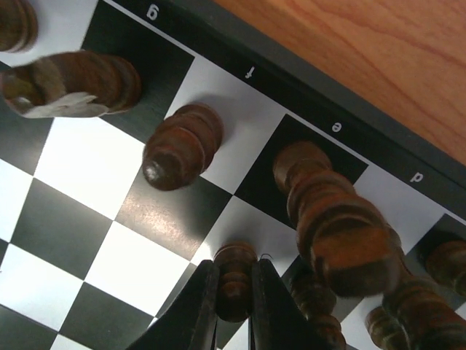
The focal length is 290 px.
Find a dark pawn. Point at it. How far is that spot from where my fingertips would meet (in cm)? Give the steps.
Where the fingertips would meet: pixel (236, 275), depth ≈ 9.5 cm
Dark pawn: pixel (234, 292), depth ≈ 7.9 cm
Ahead = object depth - fingertip depth = 7.9 - 9.5 = -1.6 cm
Right of the fingertips ≈ -0.1 cm
Down from the fingertips ≈ -0.1 cm
Total distance = √(ahead² + right² + down²) = √((-1.6)² + (-0.1)² + (-0.1)²) = 1.6 cm
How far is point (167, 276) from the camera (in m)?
0.108
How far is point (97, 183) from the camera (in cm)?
9.8
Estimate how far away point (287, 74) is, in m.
0.083
